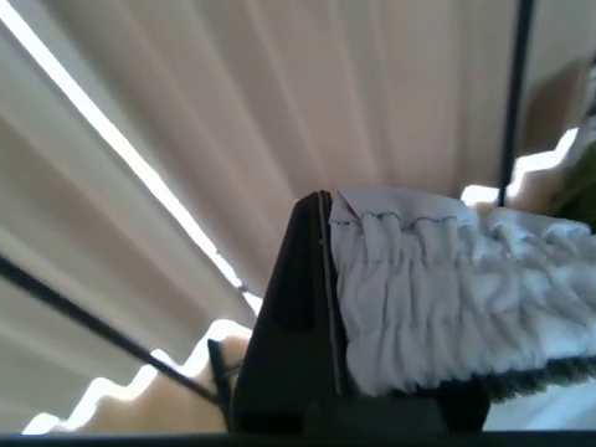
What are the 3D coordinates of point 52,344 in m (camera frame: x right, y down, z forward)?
(-0.550, 0.271, 0.912)

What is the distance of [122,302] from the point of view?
876mm

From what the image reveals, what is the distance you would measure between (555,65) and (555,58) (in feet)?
0.055

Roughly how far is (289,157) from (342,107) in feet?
0.448

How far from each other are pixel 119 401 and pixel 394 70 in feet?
3.575

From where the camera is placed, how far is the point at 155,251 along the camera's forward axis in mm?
860

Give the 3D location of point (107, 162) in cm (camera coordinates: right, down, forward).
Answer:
(-30.5, -9.9, 64.9)

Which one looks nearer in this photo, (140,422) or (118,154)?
(118,154)

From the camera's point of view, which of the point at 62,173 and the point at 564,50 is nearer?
the point at 62,173

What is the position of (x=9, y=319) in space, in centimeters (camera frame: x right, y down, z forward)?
(-57.0, 19.0, 80.3)

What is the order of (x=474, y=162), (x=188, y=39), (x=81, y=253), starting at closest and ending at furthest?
1. (x=188, y=39)
2. (x=81, y=253)
3. (x=474, y=162)

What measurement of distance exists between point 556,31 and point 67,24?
2.900 feet

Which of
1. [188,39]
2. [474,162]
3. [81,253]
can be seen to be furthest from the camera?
[474,162]

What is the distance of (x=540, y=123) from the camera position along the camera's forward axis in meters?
1.004

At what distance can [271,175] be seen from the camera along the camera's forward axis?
78.1 cm

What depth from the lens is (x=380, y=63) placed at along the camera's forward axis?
28.83 inches

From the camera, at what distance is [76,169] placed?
66.9 cm

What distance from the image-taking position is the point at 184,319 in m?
1.038

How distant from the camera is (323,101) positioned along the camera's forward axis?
0.729 metres

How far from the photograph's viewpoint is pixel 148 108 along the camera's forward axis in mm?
626

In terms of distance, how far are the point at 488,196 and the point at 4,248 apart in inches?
43.82

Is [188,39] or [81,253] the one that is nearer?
[188,39]

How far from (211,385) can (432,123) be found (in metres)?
0.828
